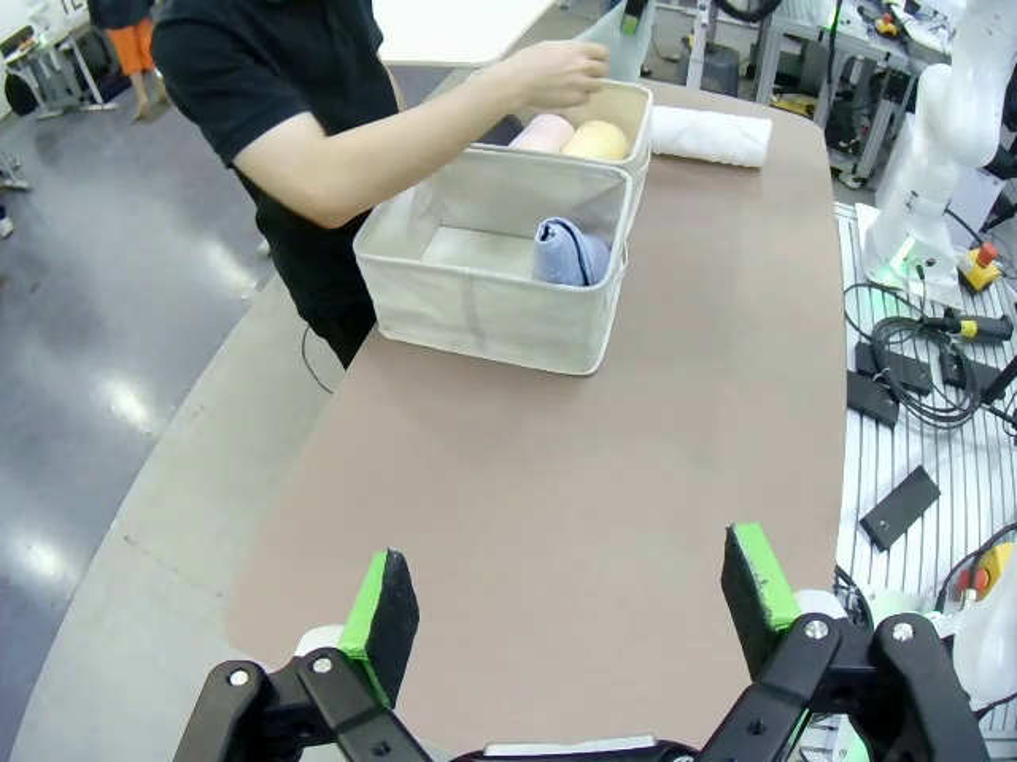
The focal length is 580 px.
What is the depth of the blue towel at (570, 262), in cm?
58.0
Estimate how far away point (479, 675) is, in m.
0.490
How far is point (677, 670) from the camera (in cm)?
48.1
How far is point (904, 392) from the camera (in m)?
0.759
